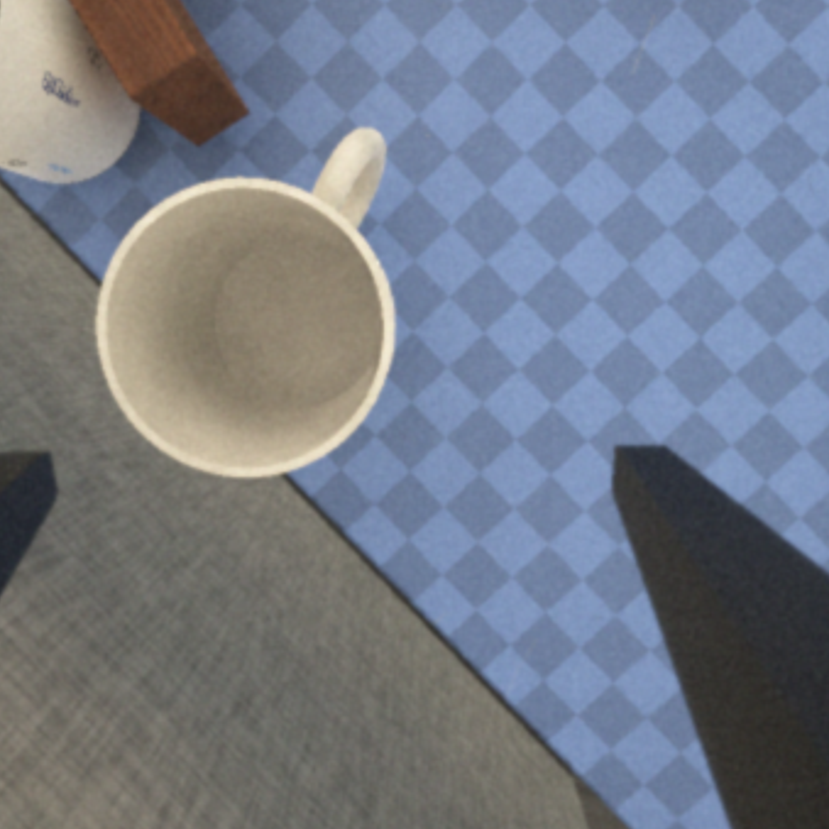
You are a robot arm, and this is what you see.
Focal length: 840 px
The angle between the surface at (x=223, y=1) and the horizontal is 0 degrees.
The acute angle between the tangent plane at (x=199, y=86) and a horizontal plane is 90 degrees.
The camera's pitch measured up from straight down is 7 degrees.
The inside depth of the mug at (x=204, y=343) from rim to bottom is 10.1 centimeters.
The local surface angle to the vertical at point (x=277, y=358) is 90 degrees.
